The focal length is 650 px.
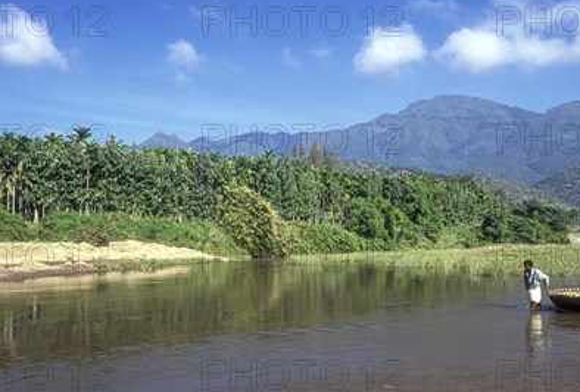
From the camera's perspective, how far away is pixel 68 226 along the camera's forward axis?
201ft

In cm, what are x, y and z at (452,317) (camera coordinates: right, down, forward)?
(582, 435, 2275)

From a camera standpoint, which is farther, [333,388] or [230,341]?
[230,341]

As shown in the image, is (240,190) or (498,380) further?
(240,190)

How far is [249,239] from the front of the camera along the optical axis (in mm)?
72328

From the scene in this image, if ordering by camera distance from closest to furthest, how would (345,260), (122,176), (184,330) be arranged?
(184,330)
(345,260)
(122,176)

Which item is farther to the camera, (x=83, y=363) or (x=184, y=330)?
(x=184, y=330)

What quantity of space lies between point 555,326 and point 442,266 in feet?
88.7

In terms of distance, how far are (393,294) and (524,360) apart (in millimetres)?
15978

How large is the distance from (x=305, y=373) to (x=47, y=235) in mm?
45962

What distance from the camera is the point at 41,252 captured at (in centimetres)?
4838

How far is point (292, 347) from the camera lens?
1786 cm

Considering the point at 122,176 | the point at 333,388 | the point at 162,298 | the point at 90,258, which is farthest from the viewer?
the point at 122,176

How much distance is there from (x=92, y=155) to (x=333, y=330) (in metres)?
57.1

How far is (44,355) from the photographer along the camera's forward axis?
56.1ft

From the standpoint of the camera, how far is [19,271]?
4063cm

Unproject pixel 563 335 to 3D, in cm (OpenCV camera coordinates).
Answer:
(803, 411, 1847)

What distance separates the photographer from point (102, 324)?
22.1m

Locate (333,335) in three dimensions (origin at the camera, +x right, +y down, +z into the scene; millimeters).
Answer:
(1338, 4241, 19716)

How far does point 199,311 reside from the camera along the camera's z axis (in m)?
25.5

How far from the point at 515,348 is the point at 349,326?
19.9 ft

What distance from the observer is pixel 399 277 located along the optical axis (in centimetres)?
4062

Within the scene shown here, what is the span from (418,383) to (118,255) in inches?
1759
